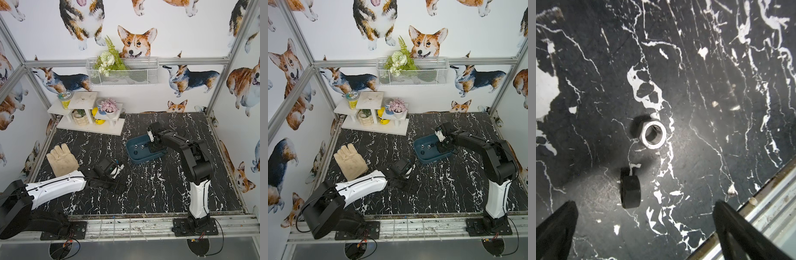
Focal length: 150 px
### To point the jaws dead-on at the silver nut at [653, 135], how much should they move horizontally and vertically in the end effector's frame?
right: 0.6cm; up: 1.9cm

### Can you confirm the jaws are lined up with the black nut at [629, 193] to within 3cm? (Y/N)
Y

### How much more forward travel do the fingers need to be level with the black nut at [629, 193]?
about 1.8cm

